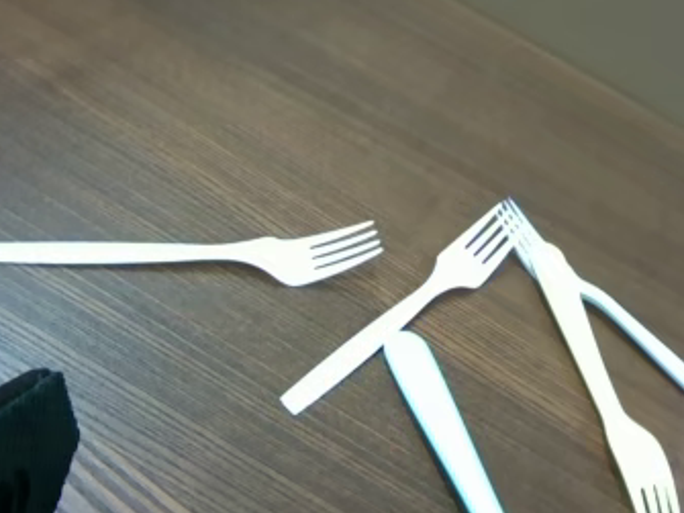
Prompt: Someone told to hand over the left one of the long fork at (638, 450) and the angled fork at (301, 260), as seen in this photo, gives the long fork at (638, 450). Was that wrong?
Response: yes

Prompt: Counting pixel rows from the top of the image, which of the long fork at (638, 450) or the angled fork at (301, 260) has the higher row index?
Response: the long fork

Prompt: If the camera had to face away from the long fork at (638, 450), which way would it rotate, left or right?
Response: left

